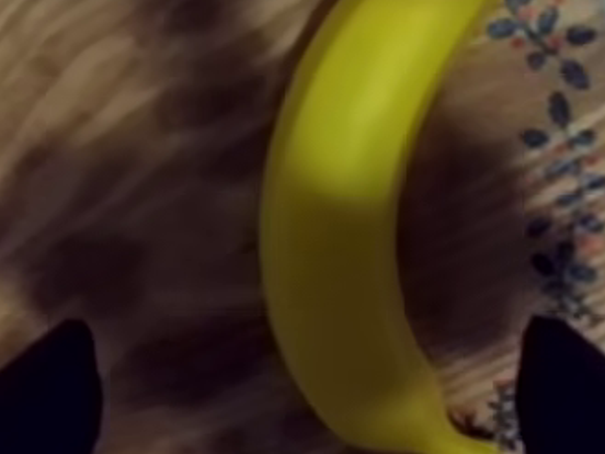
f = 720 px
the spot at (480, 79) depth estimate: 17 cm
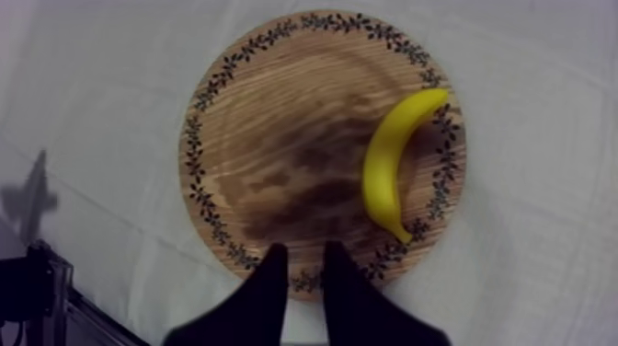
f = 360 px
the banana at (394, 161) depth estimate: 31 cm
